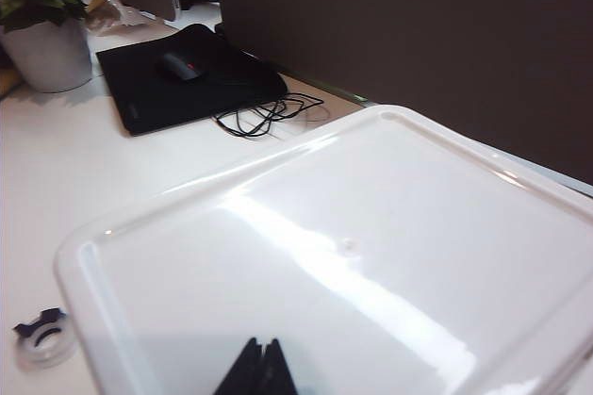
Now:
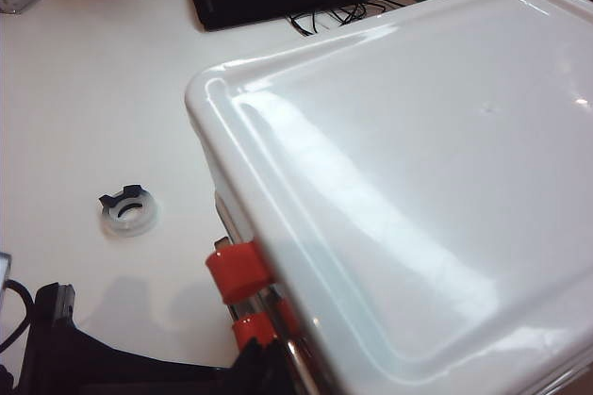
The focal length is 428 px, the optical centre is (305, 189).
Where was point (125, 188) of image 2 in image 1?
[43, 313]
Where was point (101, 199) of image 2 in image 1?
[15, 329]
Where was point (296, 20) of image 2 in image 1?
[221, 119]
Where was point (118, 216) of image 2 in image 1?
[35, 345]
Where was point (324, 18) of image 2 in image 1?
[248, 115]
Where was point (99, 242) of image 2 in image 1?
[14, 378]
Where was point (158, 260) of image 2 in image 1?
[79, 391]
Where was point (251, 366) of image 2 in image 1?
on the gripper
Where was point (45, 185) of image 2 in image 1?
out of view
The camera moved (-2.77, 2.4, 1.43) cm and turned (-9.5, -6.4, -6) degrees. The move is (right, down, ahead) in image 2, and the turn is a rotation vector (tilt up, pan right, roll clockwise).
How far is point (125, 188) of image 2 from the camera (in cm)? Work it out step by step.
Same point in image 1: (43, 313)
Lens distortion: small
Corrected for the turn = (43, 313) rotated by (9.5, 6.4, 6) degrees = (104, 211)
Disparity in y = 211 - 188 = 23 px
Pixels from centre = 211 - 189 = 22 px
Depth = (focal length * move down - pixels from centre * move ahead) / disparity = (428 * 2.4 - 22 * 1.43) / 23 = (1027.2 - 31.46) / 23 = 995.74 / 23 = 43.3 cm
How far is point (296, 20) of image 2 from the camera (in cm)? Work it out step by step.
Same point in image 1: (221, 119)
Lens distortion: small
Corrected for the turn = (221, 119) rotated by (9.5, 6.4, 6) degrees = (279, 39)
Disparity in y = 39 - 20 = 19 px
Pixels from centre = 39 - 189 = -150 px
Depth = (focal length * move down - pixels from centre * move ahead) / disparity = (428 * 2.4 - (-150) * 1.43) / 19 = (1027.2 - (-214.5)) / 19 = 1241.7 / 19 = 65.4 cm
